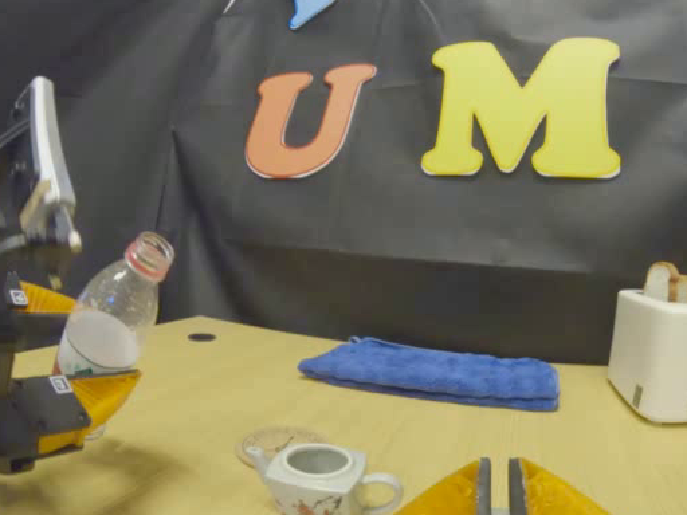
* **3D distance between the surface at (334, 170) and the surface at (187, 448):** 63.9 centimetres
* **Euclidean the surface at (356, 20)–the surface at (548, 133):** 59.6 centimetres
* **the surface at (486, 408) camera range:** 48.3 centimetres
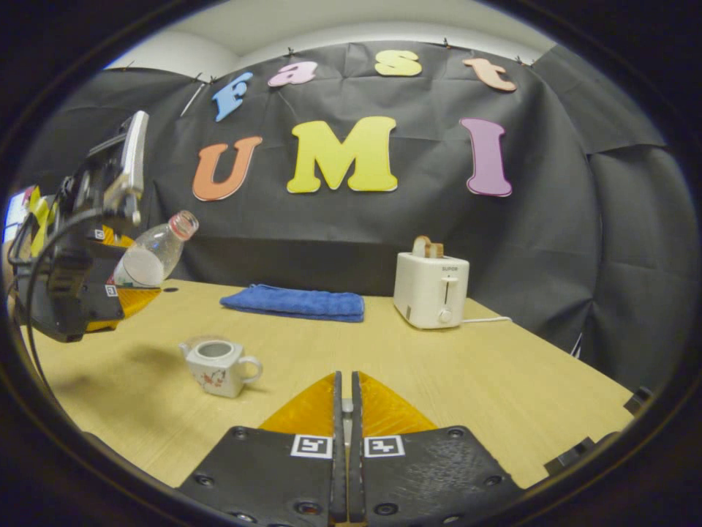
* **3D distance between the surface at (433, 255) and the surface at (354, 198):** 30.8 centimetres
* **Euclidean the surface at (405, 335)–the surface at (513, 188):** 59.4 centimetres
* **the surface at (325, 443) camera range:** 6.2 centimetres
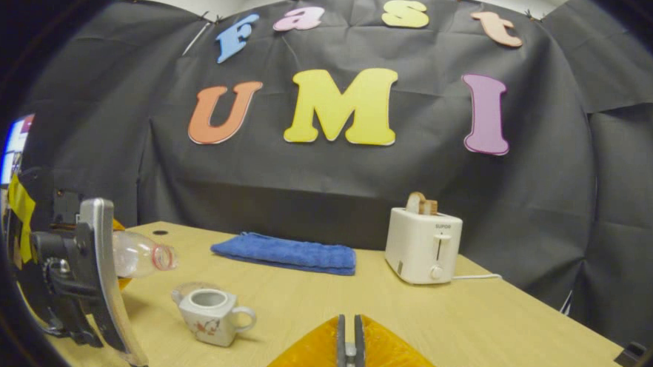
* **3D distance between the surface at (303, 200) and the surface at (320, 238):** 14.2 centimetres
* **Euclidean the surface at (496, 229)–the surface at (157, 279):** 89.6 centimetres
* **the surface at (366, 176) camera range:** 68.3 centimetres
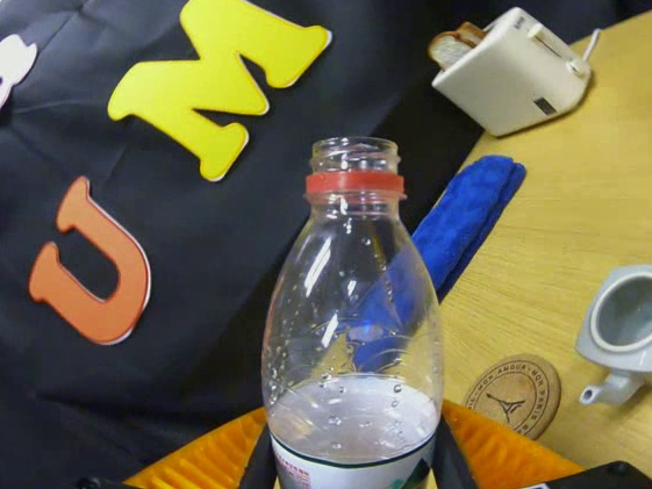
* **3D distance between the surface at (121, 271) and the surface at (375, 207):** 61.9 centimetres
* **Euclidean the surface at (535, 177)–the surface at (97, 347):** 79.3 centimetres
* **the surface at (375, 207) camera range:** 9.5 centimetres
